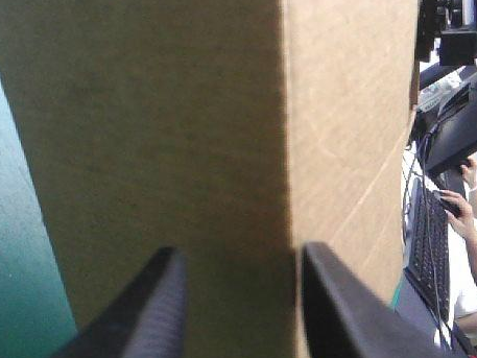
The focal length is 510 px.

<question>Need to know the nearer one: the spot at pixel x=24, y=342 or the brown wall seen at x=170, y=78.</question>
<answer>the brown wall seen at x=170, y=78</answer>
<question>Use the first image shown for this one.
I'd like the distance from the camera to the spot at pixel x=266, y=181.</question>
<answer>11.3 centimetres</answer>
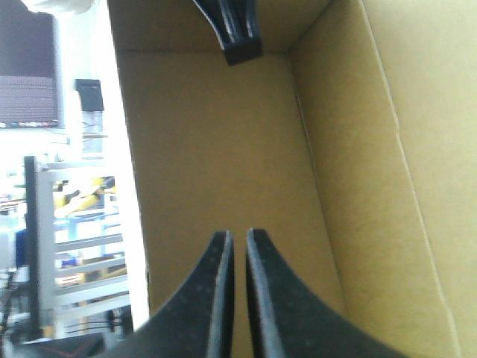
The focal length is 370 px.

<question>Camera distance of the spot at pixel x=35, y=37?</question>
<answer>296.6 centimetres</answer>
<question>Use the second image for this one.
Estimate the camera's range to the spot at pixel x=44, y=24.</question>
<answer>295.1 centimetres</answer>
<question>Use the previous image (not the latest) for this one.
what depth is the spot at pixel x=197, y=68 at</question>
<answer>10.9 centimetres</answer>
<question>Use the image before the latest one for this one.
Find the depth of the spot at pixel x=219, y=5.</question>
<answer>9.9 centimetres</answer>
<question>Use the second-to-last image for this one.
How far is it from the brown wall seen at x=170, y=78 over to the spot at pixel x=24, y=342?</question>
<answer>30.6 centimetres</answer>
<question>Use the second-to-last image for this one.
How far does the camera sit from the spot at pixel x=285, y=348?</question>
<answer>13.5 centimetres</answer>
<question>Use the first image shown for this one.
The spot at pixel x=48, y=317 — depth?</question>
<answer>37.9 centimetres</answer>
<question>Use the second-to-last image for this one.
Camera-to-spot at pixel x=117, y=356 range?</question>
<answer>7.6 centimetres</answer>
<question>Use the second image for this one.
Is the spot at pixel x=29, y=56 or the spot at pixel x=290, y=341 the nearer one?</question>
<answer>the spot at pixel x=290, y=341</answer>
